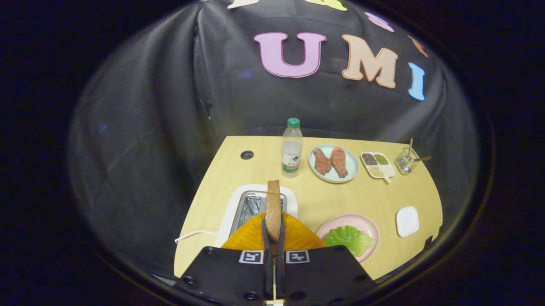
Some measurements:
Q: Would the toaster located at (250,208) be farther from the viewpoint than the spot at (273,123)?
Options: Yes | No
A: No
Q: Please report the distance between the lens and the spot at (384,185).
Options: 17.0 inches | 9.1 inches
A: 17.0 inches
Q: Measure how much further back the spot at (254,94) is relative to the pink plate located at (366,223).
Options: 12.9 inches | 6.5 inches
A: 12.9 inches
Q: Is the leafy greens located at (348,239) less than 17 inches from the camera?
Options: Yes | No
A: Yes
